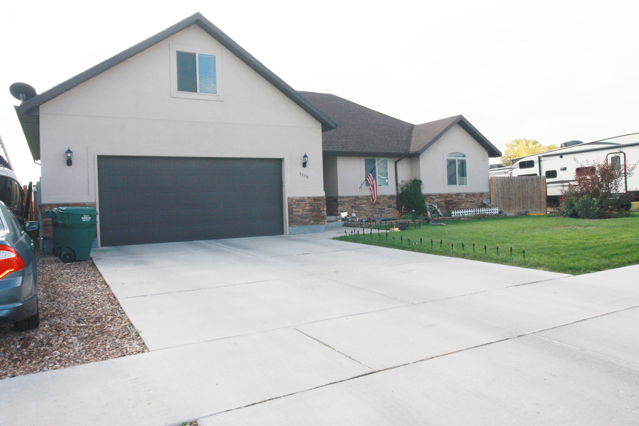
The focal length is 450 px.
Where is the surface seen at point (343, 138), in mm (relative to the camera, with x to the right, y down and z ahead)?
(1055, -3243, 19431)

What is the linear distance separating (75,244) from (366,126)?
14657 millimetres

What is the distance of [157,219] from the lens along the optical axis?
42.3ft

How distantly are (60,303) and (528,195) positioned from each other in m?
21.8

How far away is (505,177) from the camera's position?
889 inches

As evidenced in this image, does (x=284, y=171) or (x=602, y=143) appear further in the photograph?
(x=602, y=143)

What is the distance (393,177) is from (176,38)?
11085 millimetres

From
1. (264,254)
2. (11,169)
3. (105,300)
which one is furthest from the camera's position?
(11,169)

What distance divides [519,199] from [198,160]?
16578mm

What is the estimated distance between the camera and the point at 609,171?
17897mm

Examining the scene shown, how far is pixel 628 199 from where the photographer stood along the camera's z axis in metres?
18.5

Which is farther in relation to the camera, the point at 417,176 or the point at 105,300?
the point at 417,176

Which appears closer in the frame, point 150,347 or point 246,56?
point 150,347

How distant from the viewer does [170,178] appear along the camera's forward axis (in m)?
13.0

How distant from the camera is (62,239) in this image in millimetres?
9842

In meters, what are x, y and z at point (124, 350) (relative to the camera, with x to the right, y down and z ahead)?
(-1.95, 1.37, 4.48)

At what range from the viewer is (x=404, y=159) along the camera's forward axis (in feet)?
67.9

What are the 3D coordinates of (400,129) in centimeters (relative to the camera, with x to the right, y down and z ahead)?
(409, -421, 2244)

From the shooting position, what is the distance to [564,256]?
905 cm

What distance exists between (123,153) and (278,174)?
479 centimetres

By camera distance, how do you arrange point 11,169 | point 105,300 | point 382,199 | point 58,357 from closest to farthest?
point 58,357 < point 105,300 < point 11,169 < point 382,199

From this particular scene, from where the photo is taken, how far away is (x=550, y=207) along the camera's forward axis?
23.5m

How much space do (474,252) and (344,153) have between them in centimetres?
955
